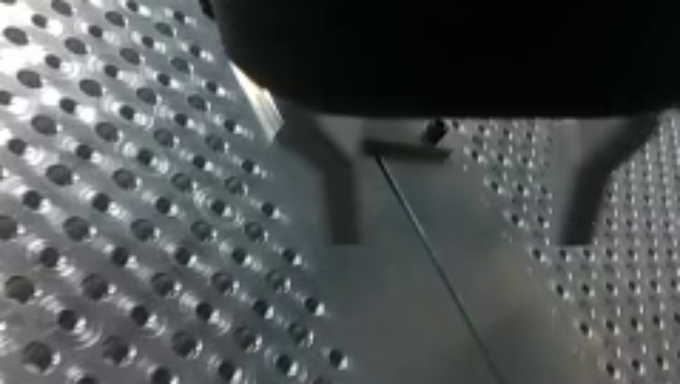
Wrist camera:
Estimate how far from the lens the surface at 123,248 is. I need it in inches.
10.0 inches

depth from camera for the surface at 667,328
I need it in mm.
401 millimetres

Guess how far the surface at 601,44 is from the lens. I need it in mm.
82 millimetres

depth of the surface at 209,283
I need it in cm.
26.3 centimetres

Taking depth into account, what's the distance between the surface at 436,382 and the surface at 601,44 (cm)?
22.0 centimetres

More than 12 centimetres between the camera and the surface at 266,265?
Yep

